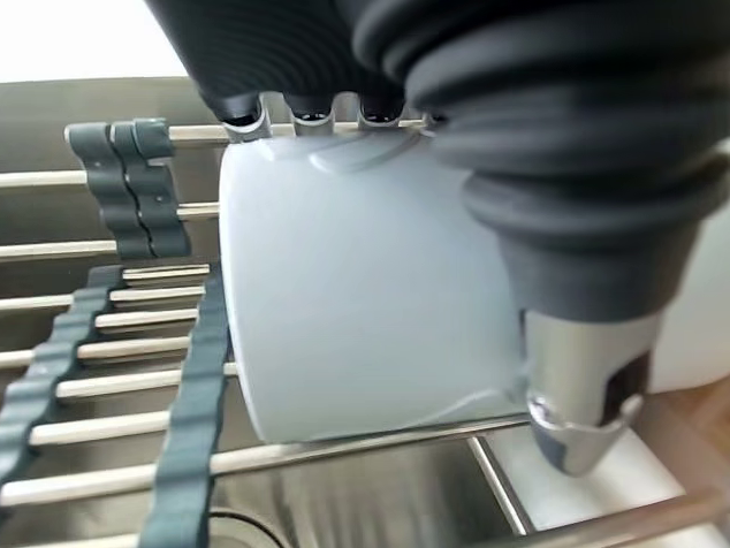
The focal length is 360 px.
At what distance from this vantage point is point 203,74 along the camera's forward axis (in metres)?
0.085

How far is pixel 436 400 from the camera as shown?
0.295 feet

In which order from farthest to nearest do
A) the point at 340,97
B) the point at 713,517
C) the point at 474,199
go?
the point at 340,97
the point at 713,517
the point at 474,199

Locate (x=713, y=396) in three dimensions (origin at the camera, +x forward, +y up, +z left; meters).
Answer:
(0.109, -0.039, -0.112)

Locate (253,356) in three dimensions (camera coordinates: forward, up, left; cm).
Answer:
(8.0, -1.9, 2.5)

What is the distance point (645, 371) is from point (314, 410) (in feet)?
0.238

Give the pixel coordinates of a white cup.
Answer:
(352, 310)

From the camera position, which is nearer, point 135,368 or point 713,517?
point 713,517

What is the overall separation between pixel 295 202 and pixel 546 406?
7.3cm

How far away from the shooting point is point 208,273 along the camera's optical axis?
0.150 meters

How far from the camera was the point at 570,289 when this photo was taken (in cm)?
6.1

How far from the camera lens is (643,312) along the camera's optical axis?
0.201ft

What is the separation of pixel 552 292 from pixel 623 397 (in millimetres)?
32

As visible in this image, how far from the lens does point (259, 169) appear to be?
85 millimetres

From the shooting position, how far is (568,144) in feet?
0.157

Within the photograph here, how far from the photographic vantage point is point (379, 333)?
84 millimetres

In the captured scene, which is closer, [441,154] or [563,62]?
[563,62]

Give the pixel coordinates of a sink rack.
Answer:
(111, 343)

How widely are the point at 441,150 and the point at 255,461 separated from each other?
0.274 feet
